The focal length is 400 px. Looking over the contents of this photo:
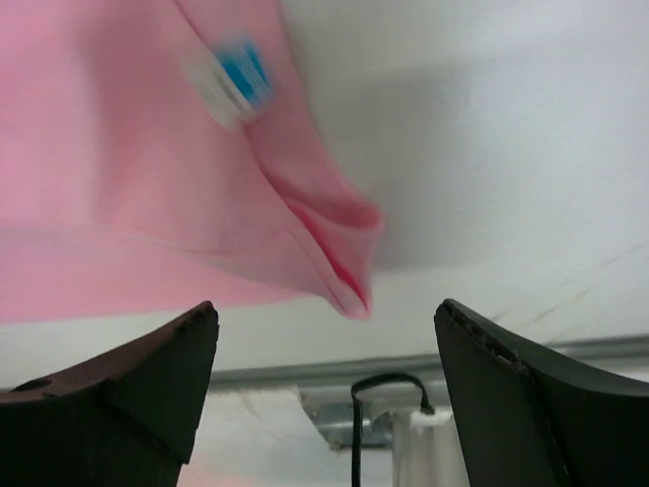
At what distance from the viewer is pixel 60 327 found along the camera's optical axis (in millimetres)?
291

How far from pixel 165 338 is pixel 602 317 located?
23.6 cm

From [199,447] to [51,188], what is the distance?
32.6 centimetres

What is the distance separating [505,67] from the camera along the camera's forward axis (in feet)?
0.469

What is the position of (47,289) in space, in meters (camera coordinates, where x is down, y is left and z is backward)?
(0.029, 0.186, -0.260)

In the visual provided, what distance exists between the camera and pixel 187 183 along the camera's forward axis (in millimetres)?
187

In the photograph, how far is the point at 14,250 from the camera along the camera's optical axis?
23.5cm

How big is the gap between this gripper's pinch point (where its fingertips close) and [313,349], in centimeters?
13.8

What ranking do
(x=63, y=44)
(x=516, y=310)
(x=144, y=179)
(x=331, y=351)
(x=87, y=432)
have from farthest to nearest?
(x=331, y=351)
(x=516, y=310)
(x=144, y=179)
(x=63, y=44)
(x=87, y=432)

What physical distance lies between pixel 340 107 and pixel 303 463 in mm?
383

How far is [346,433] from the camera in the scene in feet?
1.012

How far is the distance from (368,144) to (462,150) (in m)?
0.039

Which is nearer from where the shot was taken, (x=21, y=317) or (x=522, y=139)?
(x=522, y=139)

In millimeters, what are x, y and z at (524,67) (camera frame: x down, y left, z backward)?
(-64, -70, -142)

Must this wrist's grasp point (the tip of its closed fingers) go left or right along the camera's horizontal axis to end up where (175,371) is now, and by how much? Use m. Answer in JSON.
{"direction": "left", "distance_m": 0.039}

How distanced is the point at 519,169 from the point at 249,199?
122 millimetres

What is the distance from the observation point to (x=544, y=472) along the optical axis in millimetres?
74

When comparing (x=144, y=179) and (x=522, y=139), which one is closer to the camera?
(x=522, y=139)

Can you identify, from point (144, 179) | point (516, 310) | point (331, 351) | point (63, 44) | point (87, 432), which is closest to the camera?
point (87, 432)

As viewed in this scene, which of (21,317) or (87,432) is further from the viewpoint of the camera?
(21,317)

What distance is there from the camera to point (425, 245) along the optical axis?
20.4 cm

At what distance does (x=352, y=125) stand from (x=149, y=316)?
0.195 m

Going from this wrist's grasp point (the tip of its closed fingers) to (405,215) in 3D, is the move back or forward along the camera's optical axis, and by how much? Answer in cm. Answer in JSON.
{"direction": "forward", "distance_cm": 4.3}

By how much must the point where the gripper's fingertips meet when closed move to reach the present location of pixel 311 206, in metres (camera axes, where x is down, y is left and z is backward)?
(-0.042, 0.006, -0.043)

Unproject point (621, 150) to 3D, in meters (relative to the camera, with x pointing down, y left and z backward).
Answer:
(-0.039, -0.118, -0.160)

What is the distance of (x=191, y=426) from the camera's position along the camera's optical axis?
0.381ft

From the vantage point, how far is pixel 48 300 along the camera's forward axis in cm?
26.9
